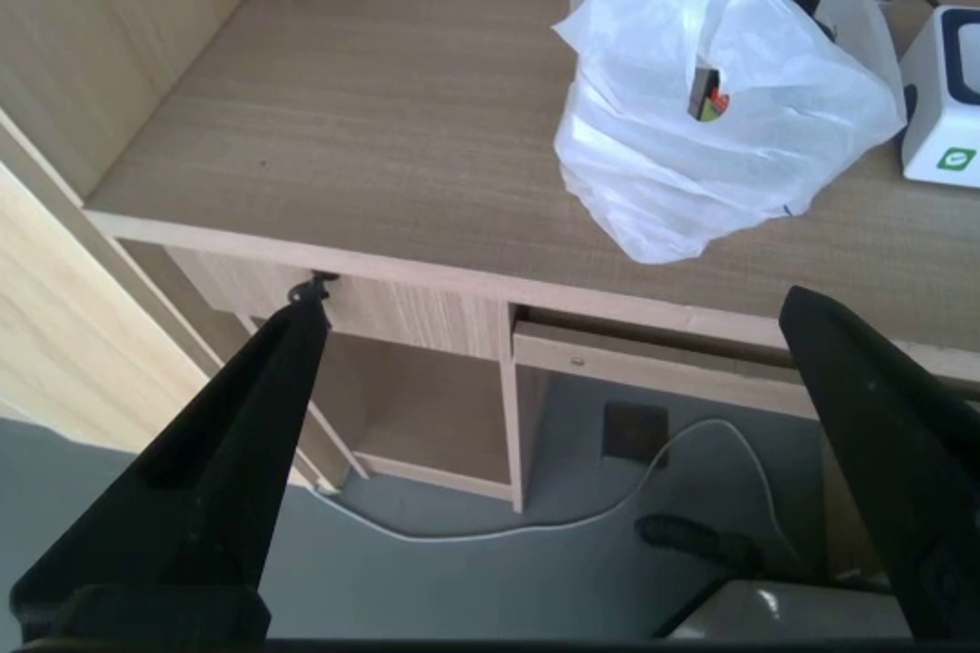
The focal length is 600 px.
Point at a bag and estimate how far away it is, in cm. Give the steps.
Pixel: (734, 126)
Edges: (558, 132), (899, 132)
Apparent size = 899 - 558 = 341 px
True size ≈ 19.5 cm
Depth = focal length × true size / apparent size = 600 × 19.5 / 341 = 34.3 cm
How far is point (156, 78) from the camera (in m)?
0.488
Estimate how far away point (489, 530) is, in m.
0.989
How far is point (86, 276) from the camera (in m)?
0.500
